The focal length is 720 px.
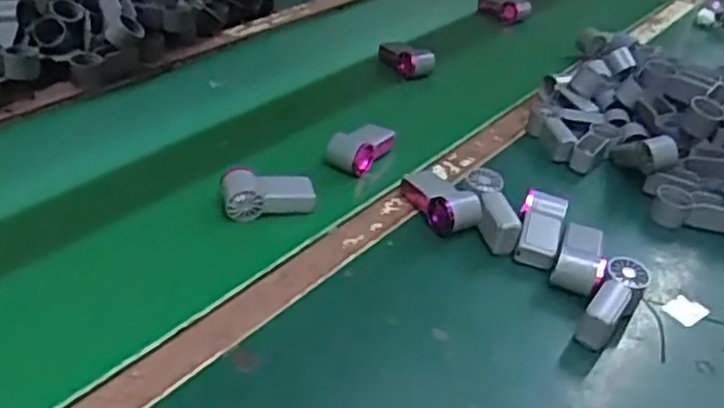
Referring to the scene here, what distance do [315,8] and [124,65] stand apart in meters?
0.404

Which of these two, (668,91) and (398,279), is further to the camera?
(668,91)

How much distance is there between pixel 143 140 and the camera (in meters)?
0.931

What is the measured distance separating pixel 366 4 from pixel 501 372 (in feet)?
2.892

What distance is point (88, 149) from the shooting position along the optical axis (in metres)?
0.884

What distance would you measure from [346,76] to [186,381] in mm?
626

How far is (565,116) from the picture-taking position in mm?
940

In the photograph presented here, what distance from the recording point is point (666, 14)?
4.835 ft

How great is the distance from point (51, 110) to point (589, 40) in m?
0.849

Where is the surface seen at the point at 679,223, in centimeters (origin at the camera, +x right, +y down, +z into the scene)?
(36.0, 2.2, 81.2)

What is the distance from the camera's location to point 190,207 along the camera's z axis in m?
0.710

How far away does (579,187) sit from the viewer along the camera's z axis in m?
0.864

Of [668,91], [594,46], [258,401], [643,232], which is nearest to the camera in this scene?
[258,401]

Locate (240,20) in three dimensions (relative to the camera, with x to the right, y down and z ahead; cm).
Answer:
(-19.1, -28.8, 112.5)

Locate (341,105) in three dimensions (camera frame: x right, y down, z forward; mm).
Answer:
(-32, -156, 1131)

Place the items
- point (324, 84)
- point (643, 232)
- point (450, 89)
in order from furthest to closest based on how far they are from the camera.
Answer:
point (450, 89) > point (324, 84) > point (643, 232)

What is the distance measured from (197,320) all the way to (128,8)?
20.93 inches

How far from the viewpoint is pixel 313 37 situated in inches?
48.73

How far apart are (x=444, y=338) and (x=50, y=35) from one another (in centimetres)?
65.4

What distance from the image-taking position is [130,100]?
91.2cm

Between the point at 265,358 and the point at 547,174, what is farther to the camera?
the point at 547,174

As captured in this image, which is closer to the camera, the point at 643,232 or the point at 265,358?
the point at 265,358

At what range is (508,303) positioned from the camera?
2.204 feet
